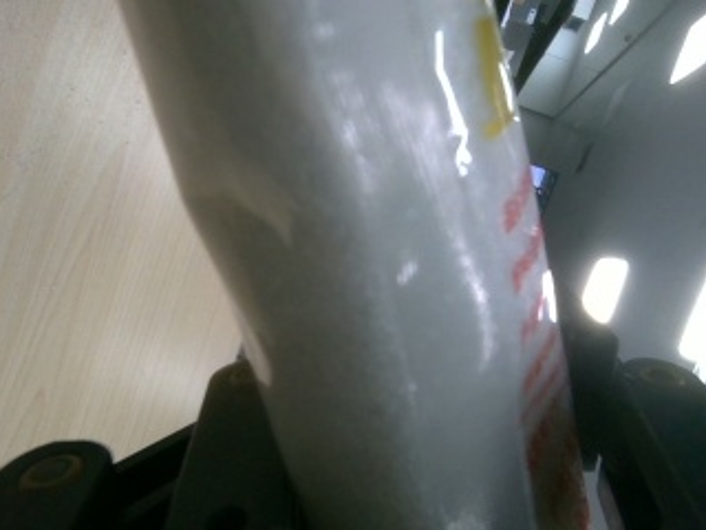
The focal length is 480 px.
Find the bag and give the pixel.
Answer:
(400,274)

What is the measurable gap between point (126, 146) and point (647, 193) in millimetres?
3556

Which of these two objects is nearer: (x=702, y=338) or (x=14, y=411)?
(x=14, y=411)

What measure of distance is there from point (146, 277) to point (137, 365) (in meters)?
0.078

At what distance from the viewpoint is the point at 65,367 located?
29.7 cm

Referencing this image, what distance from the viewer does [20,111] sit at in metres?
0.209

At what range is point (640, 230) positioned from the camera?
3100 mm

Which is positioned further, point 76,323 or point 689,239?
point 689,239

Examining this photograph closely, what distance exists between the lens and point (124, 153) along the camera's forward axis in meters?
0.284

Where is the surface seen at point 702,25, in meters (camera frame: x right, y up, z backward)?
(2.278, 1.561, -2.969)

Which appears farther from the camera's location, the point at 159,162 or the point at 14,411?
the point at 159,162

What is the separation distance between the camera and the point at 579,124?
3.798 m

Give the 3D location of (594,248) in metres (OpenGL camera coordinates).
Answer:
(1.818, 0.124, -3.497)

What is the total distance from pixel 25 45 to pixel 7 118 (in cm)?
3.0

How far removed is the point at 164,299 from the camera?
39.0 centimetres

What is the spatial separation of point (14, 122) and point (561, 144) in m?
4.223

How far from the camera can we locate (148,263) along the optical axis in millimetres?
352

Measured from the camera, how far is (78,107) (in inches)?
9.39
